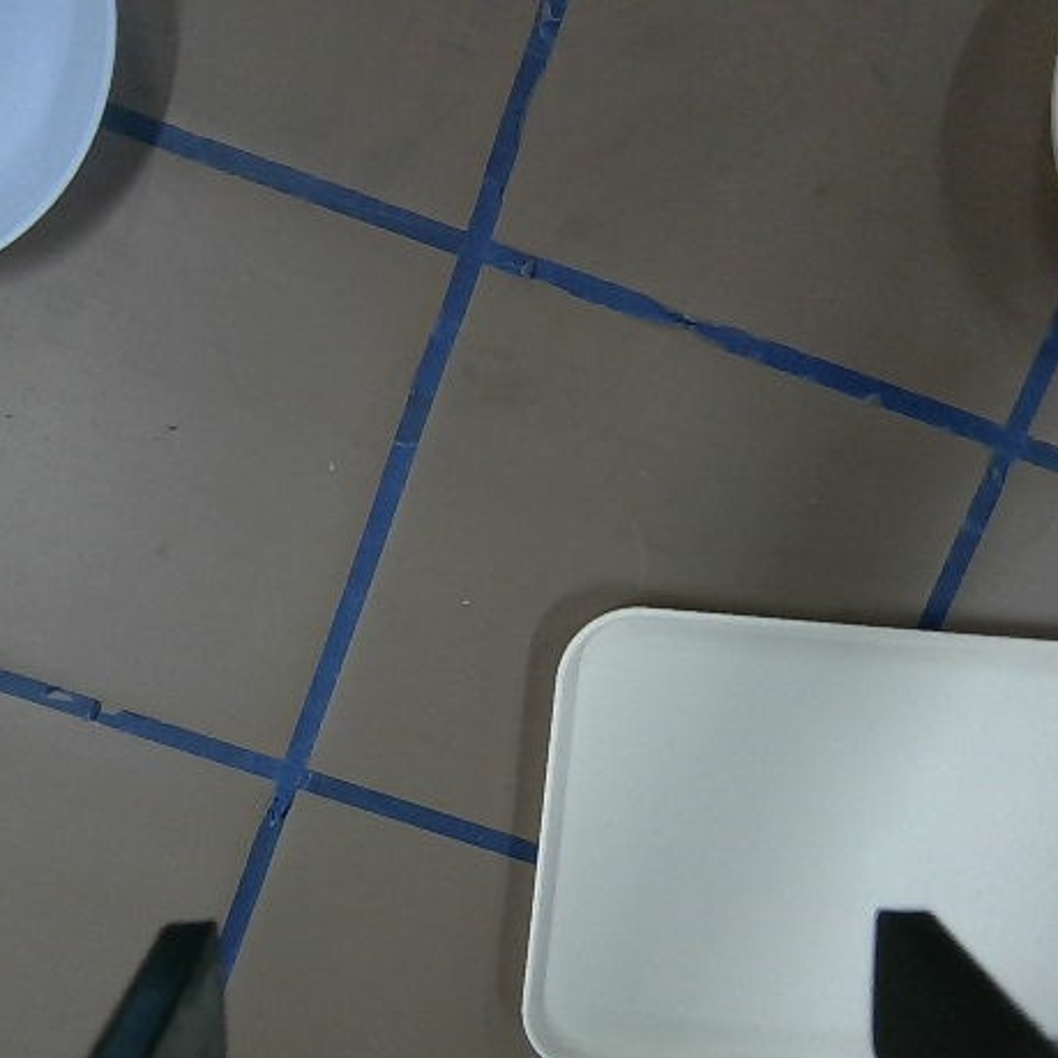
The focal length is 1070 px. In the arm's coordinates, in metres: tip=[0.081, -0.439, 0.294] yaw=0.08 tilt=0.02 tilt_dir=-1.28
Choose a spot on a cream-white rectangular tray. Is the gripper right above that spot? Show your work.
Cream-white rectangular tray: pixel (870, 854)
Spot straight below the gripper: (488, 598)
Offset right in the image ≈ 0.166 m
Offset up in the image ≈ -0.120 m
Image right, in the arm's axes = (cos(yaw), sin(yaw)) = (cos(0.08), sin(0.08)) = (0.997, 0.080)
Image up, in the arm's axes = (-sin(yaw), cos(yaw)) = (-0.080, 0.997)
Move = offset right × image right + offset up × image up = 0.166 × (0.997, 0.080) + (-0.120) × (-0.080, 0.997) = (0.175, -0.106) m
New position = tip + move = (0.081, -0.439) + (0.175, -0.106) = (0.256, -0.545) m
Distance to move = √(0.175² + (-0.106)²) = 0.205 m
Lined up (within 0.02 m)? 0.205 ≥ 0.02, so no
